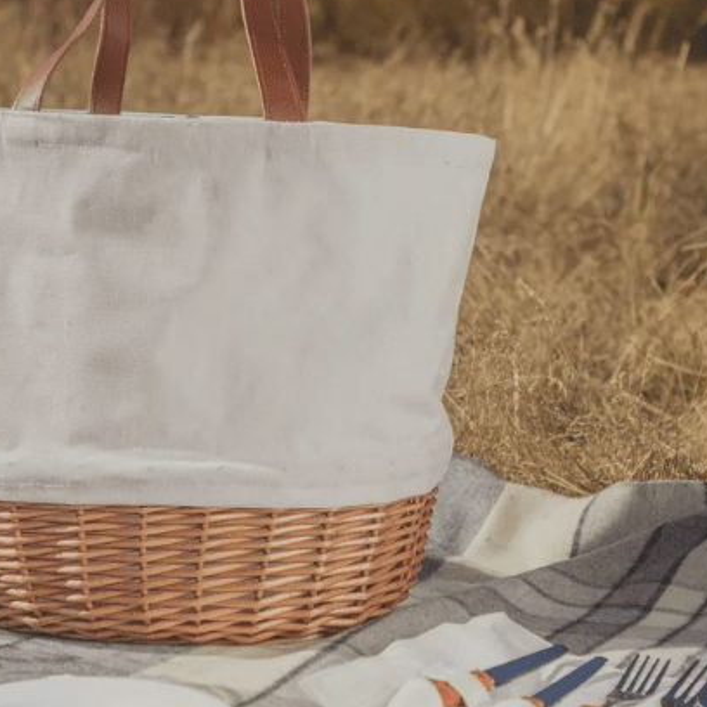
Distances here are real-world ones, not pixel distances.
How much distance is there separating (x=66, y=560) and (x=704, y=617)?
545 millimetres

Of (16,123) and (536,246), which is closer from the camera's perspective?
(16,123)

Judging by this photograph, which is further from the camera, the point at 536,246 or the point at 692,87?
the point at 692,87

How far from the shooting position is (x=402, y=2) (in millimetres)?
7416

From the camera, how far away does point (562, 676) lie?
1.07 metres

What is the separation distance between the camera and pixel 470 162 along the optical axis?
4.35 ft

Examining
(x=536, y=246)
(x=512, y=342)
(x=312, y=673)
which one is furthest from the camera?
(x=536, y=246)

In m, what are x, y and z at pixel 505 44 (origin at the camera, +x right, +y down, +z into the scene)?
(0.42, -0.85, 4.28)

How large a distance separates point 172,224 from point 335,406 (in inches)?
7.7

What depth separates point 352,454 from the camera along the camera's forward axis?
129cm

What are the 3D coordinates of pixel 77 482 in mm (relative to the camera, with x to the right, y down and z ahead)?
(-219, 102, 1252)

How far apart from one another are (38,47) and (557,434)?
149 inches

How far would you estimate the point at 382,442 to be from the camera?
1.31 metres

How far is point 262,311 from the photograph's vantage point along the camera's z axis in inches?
48.7

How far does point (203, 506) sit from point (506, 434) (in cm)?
82

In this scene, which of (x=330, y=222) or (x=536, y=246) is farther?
(x=536, y=246)

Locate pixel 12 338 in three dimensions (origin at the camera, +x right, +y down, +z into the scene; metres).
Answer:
(-0.27, -0.01, 1.27)

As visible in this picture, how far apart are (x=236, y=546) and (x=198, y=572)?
0.12ft

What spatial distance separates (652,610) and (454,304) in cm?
32

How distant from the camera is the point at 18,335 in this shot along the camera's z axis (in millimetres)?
1265

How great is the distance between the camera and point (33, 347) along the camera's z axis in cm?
126

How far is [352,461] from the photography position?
4.22ft

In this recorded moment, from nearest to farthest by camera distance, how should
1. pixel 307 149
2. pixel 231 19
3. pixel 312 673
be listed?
pixel 312 673, pixel 307 149, pixel 231 19
